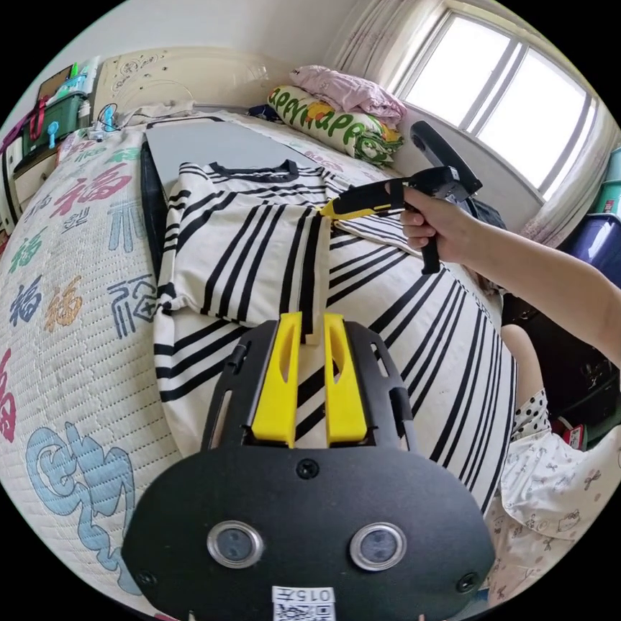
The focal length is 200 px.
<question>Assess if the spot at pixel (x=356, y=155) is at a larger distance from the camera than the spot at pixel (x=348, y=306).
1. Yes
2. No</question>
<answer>1.</answer>
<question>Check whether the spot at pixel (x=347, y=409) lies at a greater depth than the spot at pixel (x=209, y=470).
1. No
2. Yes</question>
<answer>2.</answer>
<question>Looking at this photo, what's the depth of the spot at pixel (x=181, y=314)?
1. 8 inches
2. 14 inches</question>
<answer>1.</answer>
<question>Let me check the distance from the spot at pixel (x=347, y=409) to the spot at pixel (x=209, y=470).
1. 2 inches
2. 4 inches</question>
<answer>1.</answer>
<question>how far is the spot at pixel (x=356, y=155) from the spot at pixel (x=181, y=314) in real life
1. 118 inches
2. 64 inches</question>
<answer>2.</answer>
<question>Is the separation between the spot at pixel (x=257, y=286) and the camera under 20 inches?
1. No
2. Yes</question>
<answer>2.</answer>
